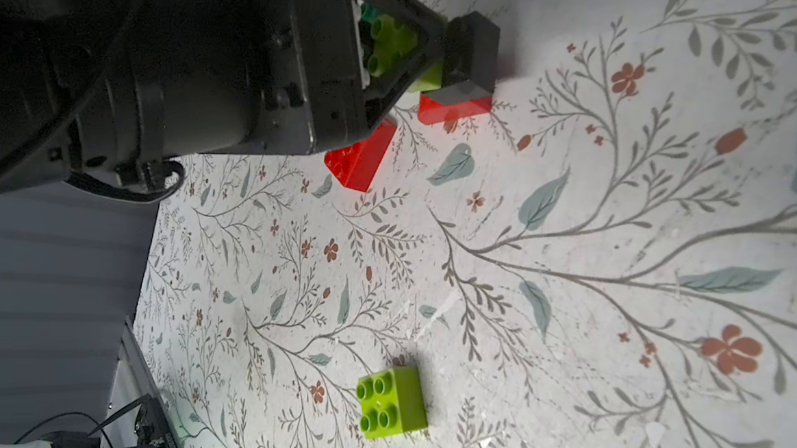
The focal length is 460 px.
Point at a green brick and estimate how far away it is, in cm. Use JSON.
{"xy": [387, 391], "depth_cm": 25.2}
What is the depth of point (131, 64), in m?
0.13
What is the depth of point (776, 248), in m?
0.15
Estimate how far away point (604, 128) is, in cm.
20.2
